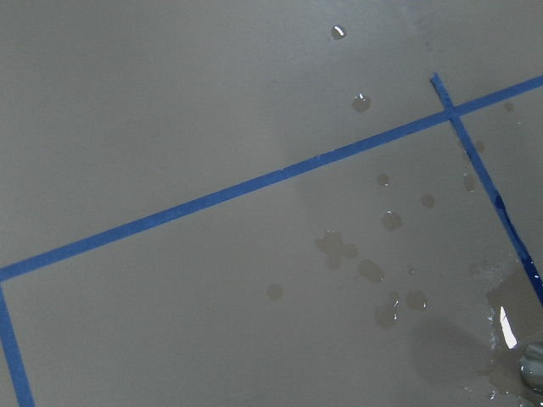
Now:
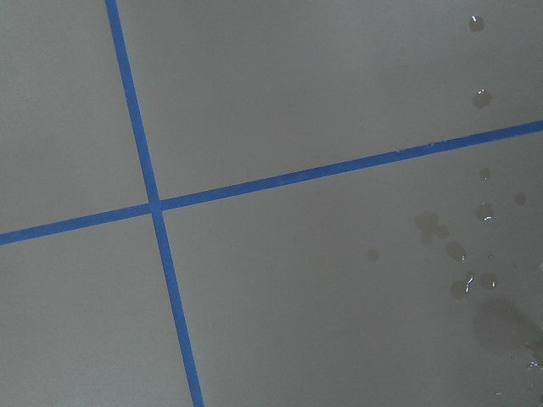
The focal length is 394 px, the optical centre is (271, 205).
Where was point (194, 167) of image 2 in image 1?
[40, 222]
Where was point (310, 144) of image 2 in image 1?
[180, 175]
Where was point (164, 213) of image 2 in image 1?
[3, 284]
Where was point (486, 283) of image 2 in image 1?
[415, 304]
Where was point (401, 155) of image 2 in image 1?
[287, 173]
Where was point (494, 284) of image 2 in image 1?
[424, 304]
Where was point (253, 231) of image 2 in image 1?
[121, 288]
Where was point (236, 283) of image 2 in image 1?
[106, 361]
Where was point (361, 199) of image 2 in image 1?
[249, 229]
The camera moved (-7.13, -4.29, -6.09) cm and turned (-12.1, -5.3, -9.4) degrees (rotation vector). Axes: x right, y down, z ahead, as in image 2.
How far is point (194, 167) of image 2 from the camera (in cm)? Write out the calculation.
Same point in image 1: (40, 222)
Lens distortion: small
Without the rotation = (40, 222) rotated by (12.1, 5.3, 9.4) degrees = (89, 105)
Shift in x = 89 − 194 = -105 px
Pixels from centre = 89 − 271 = -182 px
Depth = (focal length × move right − pixels from centre × move ahead) ÷ shift = (394 × (-7.13) − (-182) × (-6.09)) ÷ (-105) = (-2809.22 − 1108.38) ÷ (-105) = -3917.6 ÷ (-105) = 37.3 cm
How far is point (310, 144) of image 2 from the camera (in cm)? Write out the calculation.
Same point in image 1: (180, 175)
Lens distortion: small
Without the rotation = (180, 175) rotated by (12.1, 5.3, 9.4) degrees = (228, 78)
Shift in x = 228 − 310 = -82 px
Pixels from centre = 228 − 271 = -43 px
Depth = (focal length × move right − pixels from centre × move ahead) ÷ shift = (394 × (-7.13) − (-43) × (-6.09)) ÷ (-82) = (-2809.22 − 261.87) ÷ (-82) = -3071.09 ÷ (-82) = 37.5 cm
